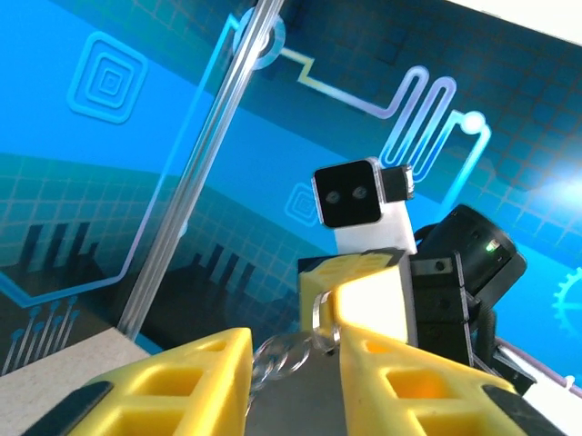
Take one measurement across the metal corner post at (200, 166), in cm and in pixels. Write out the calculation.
True span ≈ 4.9 cm
Edges: (188, 161), (209, 170)
Apparent span = √((209 − 188)² + (170 − 161)²) = 23 px
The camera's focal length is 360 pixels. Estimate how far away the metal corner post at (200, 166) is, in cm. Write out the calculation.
Depth = focal length × true span ÷ apparent span = 360 × 4.9 ÷ 23 = 76.7 cm
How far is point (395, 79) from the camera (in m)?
0.671
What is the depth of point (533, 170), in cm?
61.2
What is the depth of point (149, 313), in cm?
87.0
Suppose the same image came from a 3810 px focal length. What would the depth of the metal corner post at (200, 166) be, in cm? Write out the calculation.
Depth = focal length × true span ÷ apparent span = 3810 × 4.9 ÷ 23 = 811.7 cm
